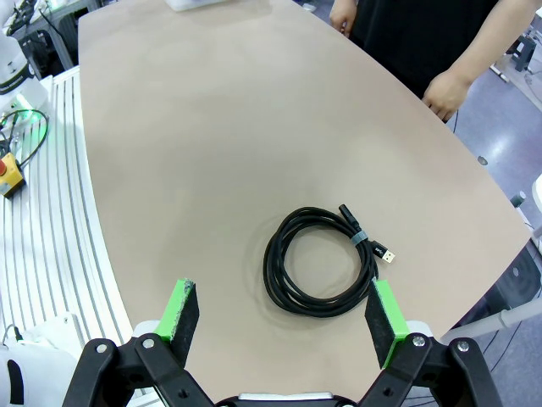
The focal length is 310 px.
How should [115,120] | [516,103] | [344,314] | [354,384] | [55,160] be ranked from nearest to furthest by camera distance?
[354,384] → [344,314] → [115,120] → [55,160] → [516,103]

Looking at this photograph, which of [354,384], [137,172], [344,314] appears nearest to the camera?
[354,384]

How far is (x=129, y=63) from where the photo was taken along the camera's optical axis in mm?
561

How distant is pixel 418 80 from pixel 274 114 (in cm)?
42.6

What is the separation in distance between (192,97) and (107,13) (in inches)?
23.63

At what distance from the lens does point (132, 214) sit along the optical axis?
38.7cm

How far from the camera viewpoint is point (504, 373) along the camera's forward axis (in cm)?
101.6

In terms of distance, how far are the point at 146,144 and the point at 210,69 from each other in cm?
21.2

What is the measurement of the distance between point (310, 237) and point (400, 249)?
0.399ft

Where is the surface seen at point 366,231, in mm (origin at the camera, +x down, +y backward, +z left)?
(28, -386, -123)

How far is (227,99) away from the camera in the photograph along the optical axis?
0.499 meters

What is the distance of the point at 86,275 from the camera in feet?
1.587

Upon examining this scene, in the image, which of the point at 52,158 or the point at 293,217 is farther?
the point at 52,158

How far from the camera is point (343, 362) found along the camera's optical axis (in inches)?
12.06

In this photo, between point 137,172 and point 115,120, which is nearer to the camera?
point 137,172

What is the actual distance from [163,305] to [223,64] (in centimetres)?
45.8

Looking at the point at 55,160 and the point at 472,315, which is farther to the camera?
the point at 472,315

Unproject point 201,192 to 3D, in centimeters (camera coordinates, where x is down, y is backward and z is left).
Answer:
(-2.5, -40.7, 9.7)

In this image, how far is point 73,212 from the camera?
1.790 feet

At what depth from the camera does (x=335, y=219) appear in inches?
14.72

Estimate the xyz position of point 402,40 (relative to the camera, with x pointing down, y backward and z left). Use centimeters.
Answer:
(-40.4, -60.3, -31.1)

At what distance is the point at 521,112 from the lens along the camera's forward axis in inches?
79.39

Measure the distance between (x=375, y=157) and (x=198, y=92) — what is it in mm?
322
